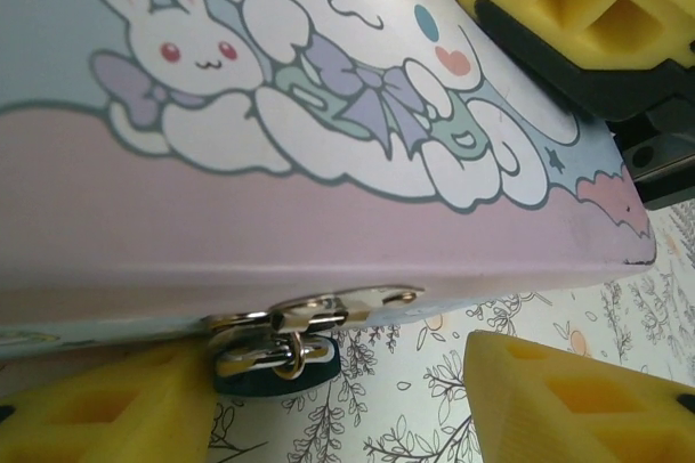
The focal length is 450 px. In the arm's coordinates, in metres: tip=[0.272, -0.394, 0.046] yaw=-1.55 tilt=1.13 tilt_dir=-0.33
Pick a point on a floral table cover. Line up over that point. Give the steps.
Floral table cover: pixel (411, 423)
Spot straight below the gripper: (342, 352)
Error right in the picture ≈ 0.047 m
Error up in the picture ≈ -0.010 m
Picture right, in the arm's axes = (cos(yaw), sin(yaw)) = (cos(-1.55), sin(-1.55)) = (0.021, -1.000)
Picture up, in the arm's axes = (-sin(yaw), cos(yaw)) = (1.000, 0.021)
Move = error right · picture right + error up · picture up = 0.047 · (0.021, -1.000) + (-0.010) · (1.000, 0.021) = (-0.009, -0.047) m
Goal = tip + move = (0.272, -0.394) + (-0.009, -0.047) = (0.263, -0.441) m
Distance to move = √((-0.009)² + (-0.047)²) = 0.048 m
Lined up already (within 0.02 m)? 0.048 ≥ 0.02, so no
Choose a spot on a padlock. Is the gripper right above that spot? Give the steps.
Padlock: pixel (273, 358)
Spot straight below the gripper: (342, 352)
Error right in the picture ≈ -0.019 m
Error up in the picture ≈ -0.005 m
Picture right, in the arm's axes = (cos(yaw), sin(yaw)) = (cos(-1.55), sin(-1.55)) = (0.021, -1.000)
Picture up, in the arm's axes = (-sin(yaw), cos(yaw)) = (1.000, 0.021)
Move = error right · picture right + error up · picture up = -0.019 · (0.021, -1.000) + (-0.005) · (1.000, 0.021) = (-0.005, 0.019) m
Goal = tip + move = (0.272, -0.394) + (-0.005, 0.019) = (0.267, -0.375) m
Distance to move = √((-0.005)² + 0.019²) = 0.01965 m
Lined up (within 0.02 m)? 0.01965 < 0.02, so yes
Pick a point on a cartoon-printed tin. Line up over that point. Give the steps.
Cartoon-printed tin: pixel (193, 222)
Spot straight below the gripper: (342, 352)
Error right in the picture ≈ -0.047 m
Error up in the picture ≈ 0.000 m
Picture right, in the arm's axes = (cos(yaw), sin(yaw)) = (cos(-1.55), sin(-1.55)) = (0.021, -1.000)
Picture up, in the arm's axes = (-sin(yaw), cos(yaw)) = (1.000, 0.021)
Move = error right · picture right + error up · picture up = -0.047 · (0.021, -1.000) + 0.000 · (1.000, 0.021) = (-0.001, 0.047) m
Goal = tip + move = (0.272, -0.394) + (-0.001, 0.047) = (0.271, -0.347) m
Distance to move = √((-0.001)² + 0.047²) = 0.047 m
Lined up already (within 0.02 m)? 0.047 ≥ 0.02, so no
